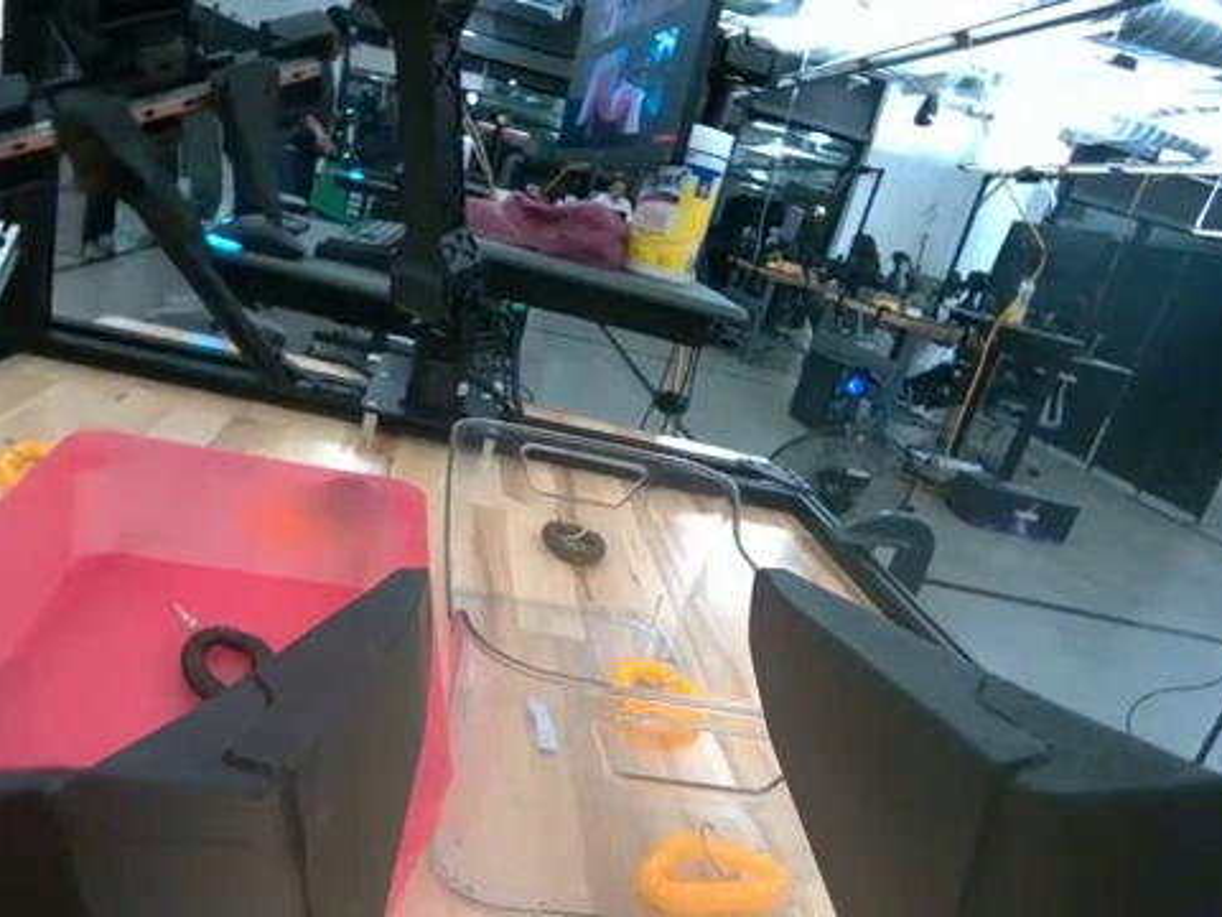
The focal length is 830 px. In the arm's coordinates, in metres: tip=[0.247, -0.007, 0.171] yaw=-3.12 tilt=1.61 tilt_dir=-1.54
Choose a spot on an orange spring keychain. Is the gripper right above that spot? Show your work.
Orange spring keychain: at (744, 874)
Where the gripper would land: below the picture
Offset right in the picture: about 0.125 m
Offset up in the picture: about 0.155 m
Picture right, in the arm's axes = (cos(yaw), sin(yaw)) = (cos(-3.12), sin(-3.12)) = (-1.000, -0.022)
Picture up, in the arm's axes = (-sin(yaw), cos(yaw)) = (0.022, -1.000)
Move = offset right * picture right + offset up * picture up = 0.125 * (-1.000, -0.022) + 0.155 * (0.022, -1.000) = (-0.122, -0.158) m
Target = tip + move = (0.247, -0.007) + (-0.122, -0.158) = (0.125, -0.165) m
Length of the move = sqrt((-0.122)^2 + (-0.158)^2) = 0.200 m
Lined up (within 0.02 m)? 0.200 >= 0.02, so no
